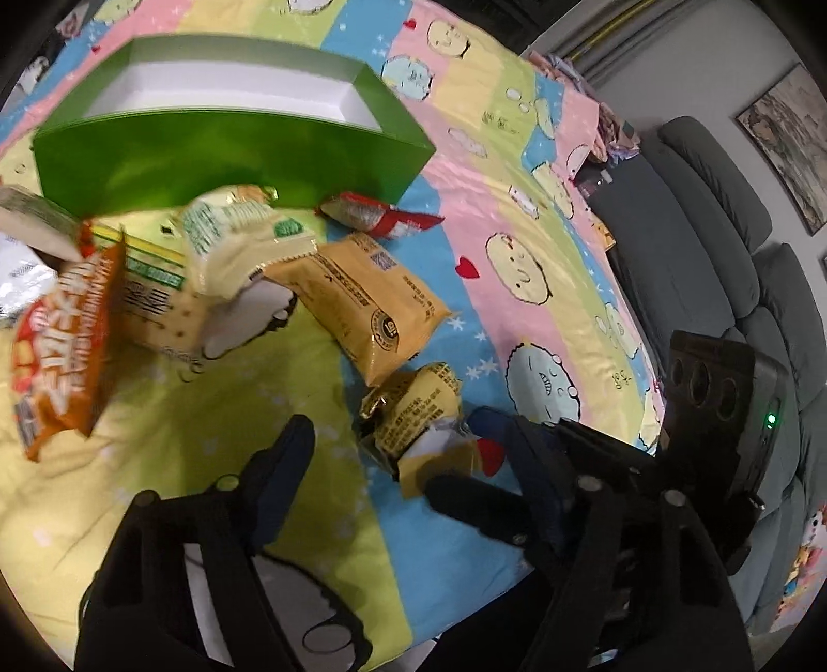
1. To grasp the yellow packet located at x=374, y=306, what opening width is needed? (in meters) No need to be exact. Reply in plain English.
Probably around 0.08 metres.
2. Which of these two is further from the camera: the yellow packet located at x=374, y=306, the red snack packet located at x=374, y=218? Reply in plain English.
The red snack packet, it's more distant.
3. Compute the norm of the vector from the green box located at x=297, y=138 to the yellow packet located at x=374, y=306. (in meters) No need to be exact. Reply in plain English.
approx 0.12 metres
